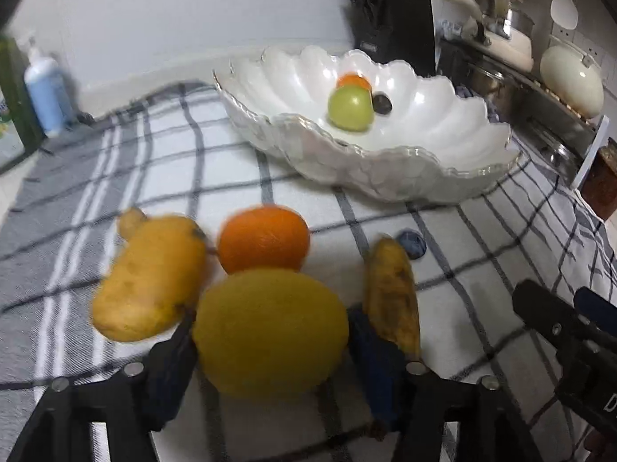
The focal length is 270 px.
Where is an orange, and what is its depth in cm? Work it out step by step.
Pixel: (264, 238)
Edge pixels: (216, 240), (310, 236)
Size in the image = √((310 − 216)² + (240 − 236)²) = 94 px
True size ≈ 4.6 cm
Depth = focal length × true size ÷ size in the image = 270 × 4.6 ÷ 94 = 13.2 cm
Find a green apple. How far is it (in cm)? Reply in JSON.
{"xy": [351, 107], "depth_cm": 22.4}
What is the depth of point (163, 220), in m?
0.136
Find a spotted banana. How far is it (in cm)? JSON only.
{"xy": [395, 291], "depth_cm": 12.0}
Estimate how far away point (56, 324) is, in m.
0.127
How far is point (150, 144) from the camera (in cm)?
25.4
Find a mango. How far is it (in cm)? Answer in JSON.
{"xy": [153, 278], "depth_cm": 11.4}
